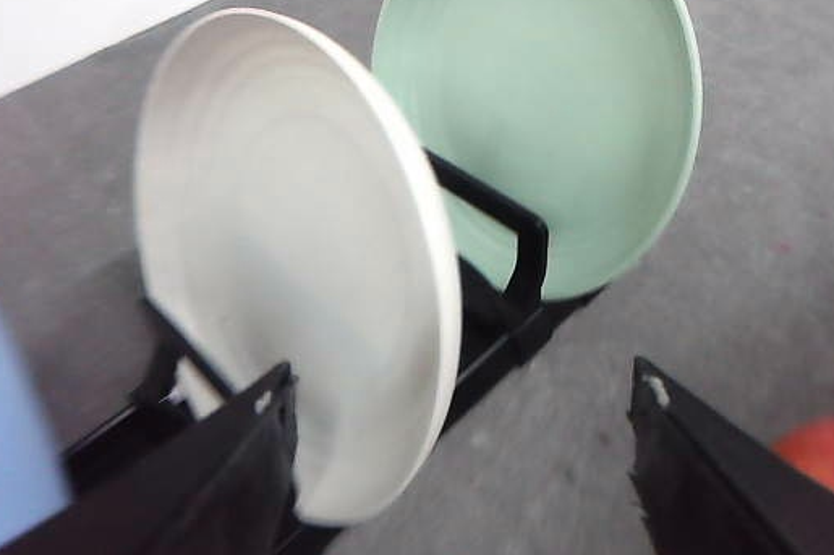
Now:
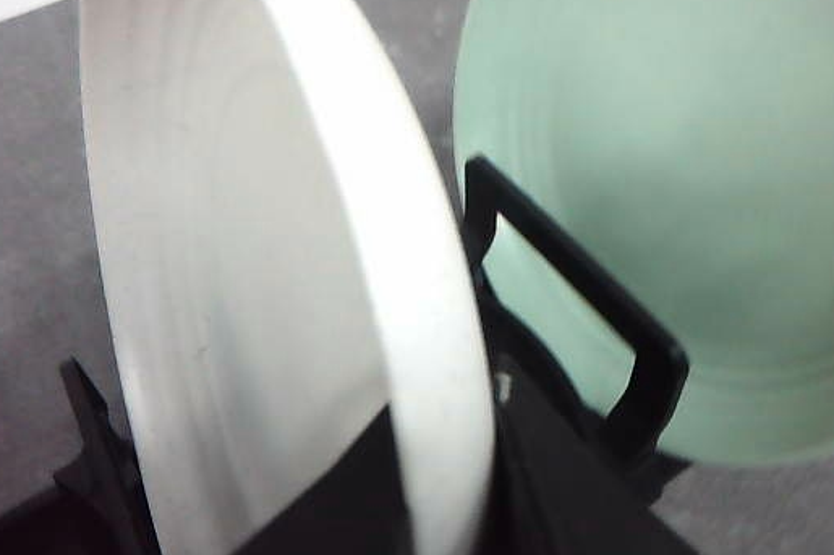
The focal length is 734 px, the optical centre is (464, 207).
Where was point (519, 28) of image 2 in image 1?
[410, 50]
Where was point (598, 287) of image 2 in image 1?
[487, 199]
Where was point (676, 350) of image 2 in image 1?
[539, 223]
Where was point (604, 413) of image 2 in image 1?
[504, 287]
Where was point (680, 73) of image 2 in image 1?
[518, 63]
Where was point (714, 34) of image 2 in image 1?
[534, 35]
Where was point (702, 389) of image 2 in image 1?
[562, 258]
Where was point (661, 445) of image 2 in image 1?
[543, 296]
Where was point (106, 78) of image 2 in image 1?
[150, 103]
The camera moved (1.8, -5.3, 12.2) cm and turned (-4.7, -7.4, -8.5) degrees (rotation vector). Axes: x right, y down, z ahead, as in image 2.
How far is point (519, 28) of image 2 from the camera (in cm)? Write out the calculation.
Match in image 1: (410, 50)
Lens distortion: small
Without the rotation = (410, 50) rotated by (4.7, 7.4, 8.5) degrees = (533, -14)
Disparity in y = -14 − 28 = -42 px
Pixels from centre = -14 − 207 = -221 px
Depth = (focal length × move down − pixels from centre × move ahead) / disparity = (734 × (-5.3) − (-221) × 12.2) / (-42) = (-3890.2 − (-2696.2)) / (-42) = -1194 / (-42) = 28.4 cm
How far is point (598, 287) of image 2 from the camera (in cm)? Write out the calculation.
Match in image 1: (487, 199)
Lens distortion: small
Without the rotation = (487, 199) rotated by (4.7, 7.4, 8.5) degrees = (588, 149)
Disparity in y = 149 − 287 = -138 px
Pixels from centre = 149 − 207 = -58 px
Depth = (focal length × move down − pixels from centre × move ahead) / disparity = (734 × (-5.3) − (-58) × 12.2) / (-138) = (-3890.2 − (-707.6)) / (-138) = -3182.6 / (-138) = 23.1 cm
